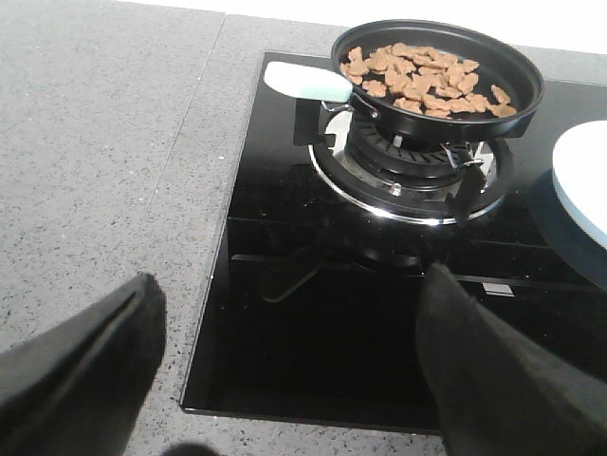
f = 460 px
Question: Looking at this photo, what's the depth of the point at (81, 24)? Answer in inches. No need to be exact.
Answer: 22 in.

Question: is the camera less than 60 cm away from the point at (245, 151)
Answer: Yes.

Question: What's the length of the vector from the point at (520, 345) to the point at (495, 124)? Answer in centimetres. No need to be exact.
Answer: 27 cm.

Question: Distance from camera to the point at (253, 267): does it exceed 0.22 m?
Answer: Yes.

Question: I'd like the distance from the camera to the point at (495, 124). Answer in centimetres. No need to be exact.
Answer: 32 cm.

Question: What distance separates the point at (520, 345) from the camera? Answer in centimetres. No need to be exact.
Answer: 8 cm.

